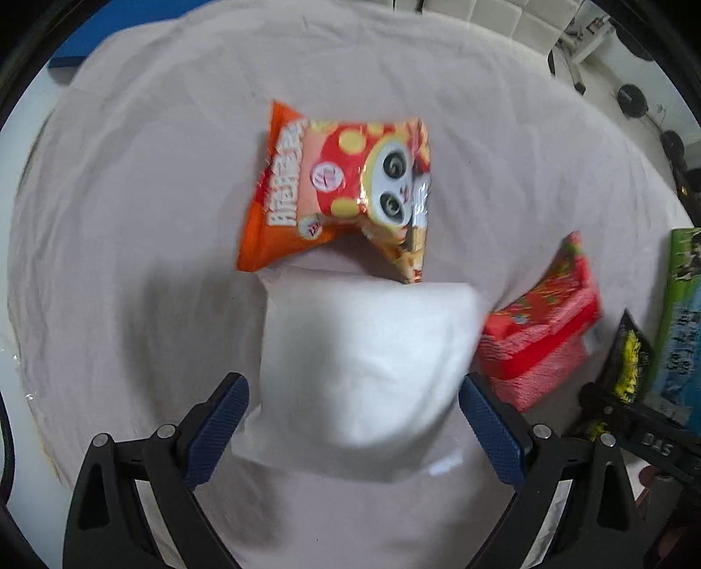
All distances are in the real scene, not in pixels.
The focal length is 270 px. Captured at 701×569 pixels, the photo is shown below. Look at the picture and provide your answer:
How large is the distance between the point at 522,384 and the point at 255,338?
14.1cm

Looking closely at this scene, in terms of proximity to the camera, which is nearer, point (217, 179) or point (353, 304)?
point (353, 304)

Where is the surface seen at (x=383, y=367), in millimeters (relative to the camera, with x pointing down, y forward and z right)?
(26, 94, 11)

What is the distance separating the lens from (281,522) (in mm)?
143

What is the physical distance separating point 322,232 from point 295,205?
1.5cm

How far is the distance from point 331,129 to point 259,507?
9.09 inches

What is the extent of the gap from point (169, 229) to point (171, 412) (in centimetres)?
11.6

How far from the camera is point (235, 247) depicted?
5.06 inches

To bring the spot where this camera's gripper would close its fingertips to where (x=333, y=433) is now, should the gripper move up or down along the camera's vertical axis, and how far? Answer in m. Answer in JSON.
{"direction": "down", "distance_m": 0.019}

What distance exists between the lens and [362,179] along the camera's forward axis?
0.296 ft

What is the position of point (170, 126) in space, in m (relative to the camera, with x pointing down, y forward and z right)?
(-0.111, 0.119, -0.118)

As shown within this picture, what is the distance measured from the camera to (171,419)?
0.136m

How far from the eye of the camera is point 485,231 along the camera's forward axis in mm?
128

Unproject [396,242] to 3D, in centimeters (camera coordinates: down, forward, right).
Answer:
(-2.1, 10.3, 1.7)

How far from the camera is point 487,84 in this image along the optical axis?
0.387ft

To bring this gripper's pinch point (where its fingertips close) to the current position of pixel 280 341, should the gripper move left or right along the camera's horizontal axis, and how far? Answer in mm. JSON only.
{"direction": "left", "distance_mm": 28}

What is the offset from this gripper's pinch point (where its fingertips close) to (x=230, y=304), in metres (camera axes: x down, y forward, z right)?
(-0.030, 0.000, -0.063)

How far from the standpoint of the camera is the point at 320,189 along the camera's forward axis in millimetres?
91

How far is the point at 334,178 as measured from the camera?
9.0cm

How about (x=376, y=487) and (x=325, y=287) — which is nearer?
(x=325, y=287)

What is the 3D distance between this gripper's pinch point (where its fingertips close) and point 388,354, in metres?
0.041

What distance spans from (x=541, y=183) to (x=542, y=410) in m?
0.148

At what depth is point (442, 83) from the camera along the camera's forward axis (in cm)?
11.9
